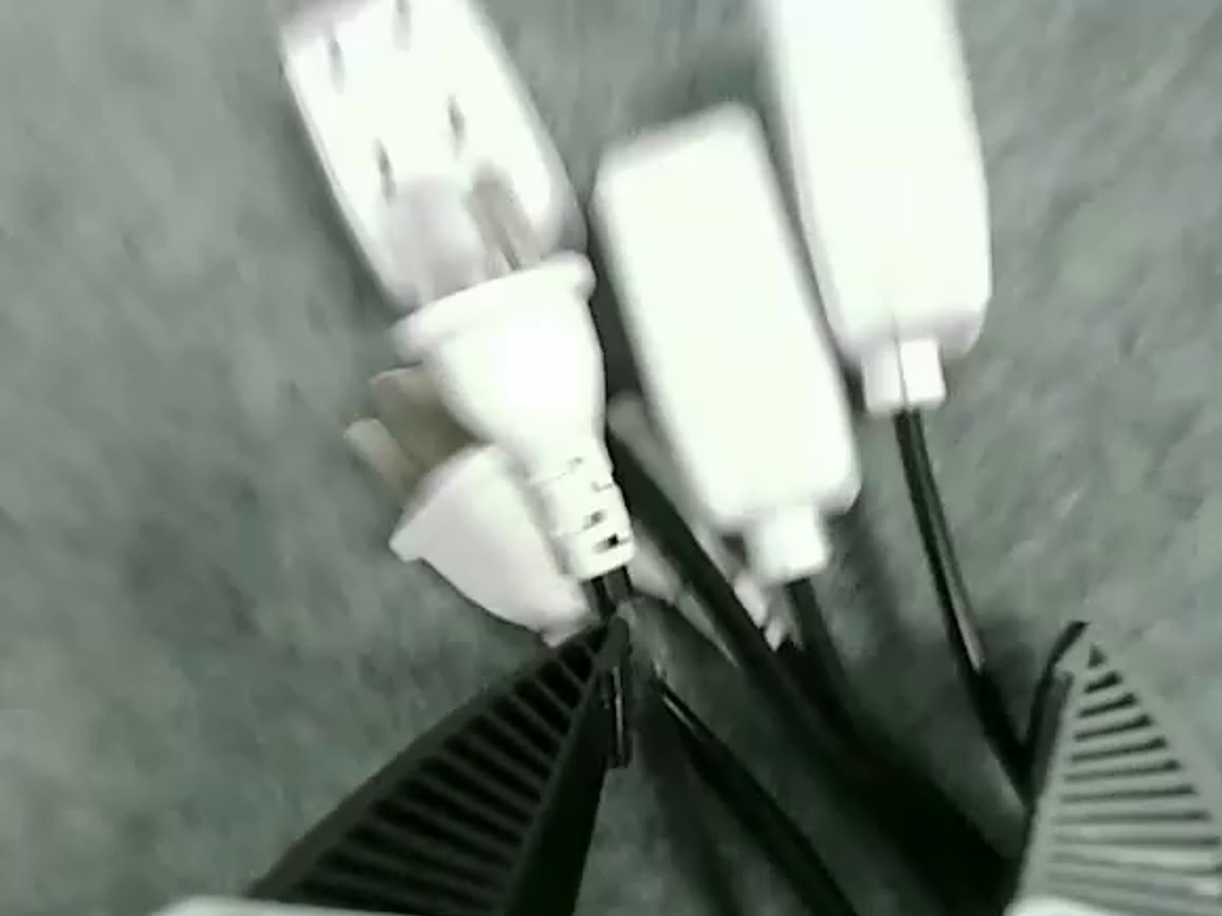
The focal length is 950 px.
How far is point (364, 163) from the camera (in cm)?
13.4
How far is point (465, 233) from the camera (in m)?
0.129
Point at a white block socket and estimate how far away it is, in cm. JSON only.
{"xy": [412, 127], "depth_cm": 13.3}
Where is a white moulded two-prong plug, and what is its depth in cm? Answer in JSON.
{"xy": [518, 380], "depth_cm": 12.0}
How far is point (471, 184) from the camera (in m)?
0.130
